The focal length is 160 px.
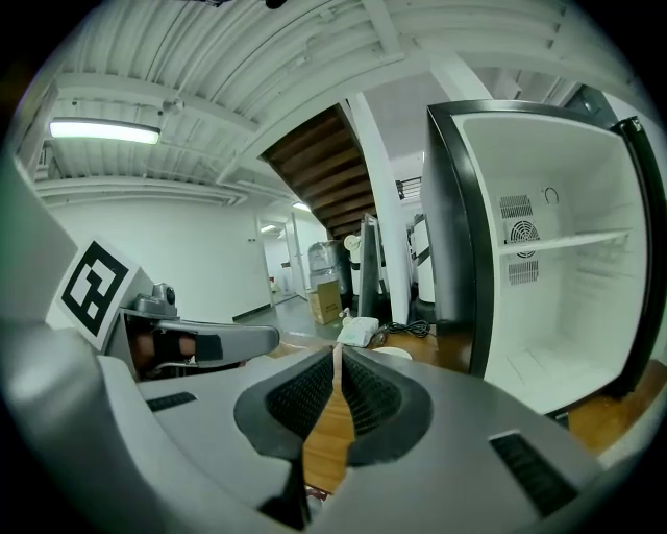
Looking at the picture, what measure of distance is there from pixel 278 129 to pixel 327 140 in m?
1.04

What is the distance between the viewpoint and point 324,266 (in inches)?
146.23

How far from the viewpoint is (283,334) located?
2.83 m

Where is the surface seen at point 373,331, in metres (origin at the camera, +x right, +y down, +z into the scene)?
(0.227, 0.348, 0.884)

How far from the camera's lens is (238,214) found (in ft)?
15.43

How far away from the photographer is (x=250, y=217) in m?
5.11

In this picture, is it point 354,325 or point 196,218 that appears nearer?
point 354,325

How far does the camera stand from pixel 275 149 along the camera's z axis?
2.88m

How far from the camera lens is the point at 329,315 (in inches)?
121.84

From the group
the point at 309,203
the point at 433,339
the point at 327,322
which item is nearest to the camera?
the point at 433,339

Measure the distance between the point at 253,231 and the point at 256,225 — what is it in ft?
0.83

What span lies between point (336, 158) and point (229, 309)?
504.8cm

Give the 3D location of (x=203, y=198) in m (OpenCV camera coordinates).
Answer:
(-3.777, -2.118, 3.503)

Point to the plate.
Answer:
(394, 352)

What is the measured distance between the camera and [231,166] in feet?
9.18

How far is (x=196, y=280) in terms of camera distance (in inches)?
137.70

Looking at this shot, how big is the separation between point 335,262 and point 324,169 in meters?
2.21

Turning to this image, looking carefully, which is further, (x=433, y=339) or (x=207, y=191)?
(x=207, y=191)
